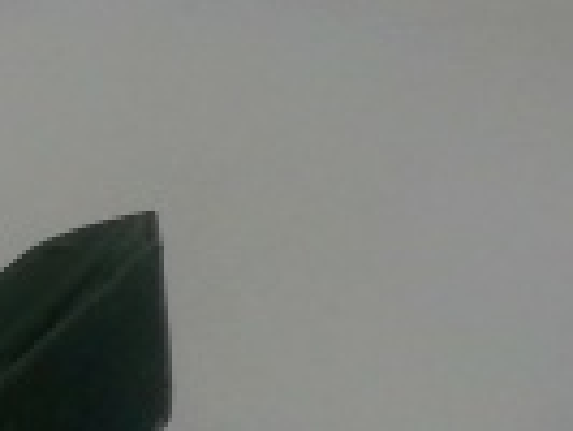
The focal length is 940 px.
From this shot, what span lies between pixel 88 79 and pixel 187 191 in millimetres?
86

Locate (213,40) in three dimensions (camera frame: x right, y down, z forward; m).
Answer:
(-0.026, -0.067, 0.374)

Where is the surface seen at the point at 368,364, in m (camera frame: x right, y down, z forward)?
(0.021, 0.037, 0.234)

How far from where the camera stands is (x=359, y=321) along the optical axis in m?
0.246

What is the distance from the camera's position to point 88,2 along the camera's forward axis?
1.351 feet

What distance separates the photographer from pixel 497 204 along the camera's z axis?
0.274 metres

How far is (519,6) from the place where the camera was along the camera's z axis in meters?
0.372

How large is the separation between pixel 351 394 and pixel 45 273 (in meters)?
0.157

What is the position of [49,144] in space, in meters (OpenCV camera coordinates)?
(-0.076, -0.024, 0.330)

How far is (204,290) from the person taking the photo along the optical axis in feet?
0.865

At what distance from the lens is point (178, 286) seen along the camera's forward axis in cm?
26.6

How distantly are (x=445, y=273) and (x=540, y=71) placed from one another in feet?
0.370

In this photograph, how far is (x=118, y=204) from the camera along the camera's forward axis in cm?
29.9

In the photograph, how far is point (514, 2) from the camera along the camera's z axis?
1.228 ft

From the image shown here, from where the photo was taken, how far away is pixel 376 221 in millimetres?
276

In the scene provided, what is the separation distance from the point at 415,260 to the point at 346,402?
0.052 metres
